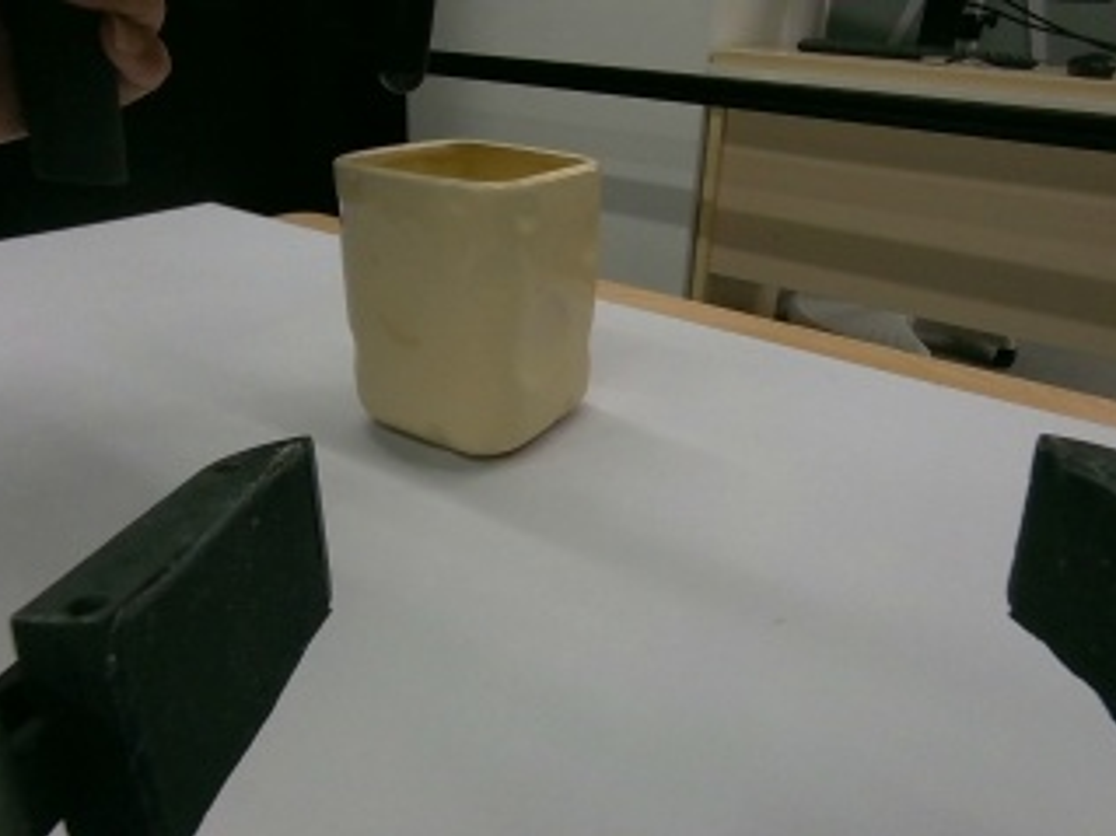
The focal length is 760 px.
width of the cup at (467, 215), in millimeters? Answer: 97 mm
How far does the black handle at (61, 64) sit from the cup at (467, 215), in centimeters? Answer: 12.0 cm
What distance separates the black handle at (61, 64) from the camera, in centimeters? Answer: 21.3 cm
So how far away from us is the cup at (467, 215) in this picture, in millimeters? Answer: 257 mm
